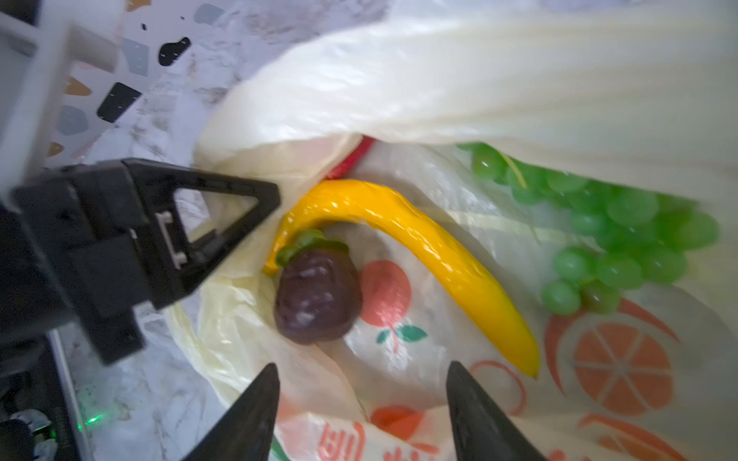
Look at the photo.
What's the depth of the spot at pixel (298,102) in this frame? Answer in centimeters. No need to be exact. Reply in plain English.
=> Estimated at 11 centimeters.
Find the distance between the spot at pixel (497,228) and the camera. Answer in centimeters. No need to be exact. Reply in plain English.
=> I'd estimate 17 centimeters.
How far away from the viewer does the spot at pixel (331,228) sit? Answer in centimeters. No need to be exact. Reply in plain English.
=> Close to 20 centimeters.
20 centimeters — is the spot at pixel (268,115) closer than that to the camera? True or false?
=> True.
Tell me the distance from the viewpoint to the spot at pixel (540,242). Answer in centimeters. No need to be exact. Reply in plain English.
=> Close to 16 centimeters.
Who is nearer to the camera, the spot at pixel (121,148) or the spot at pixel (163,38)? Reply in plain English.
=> Going with the spot at pixel (121,148).
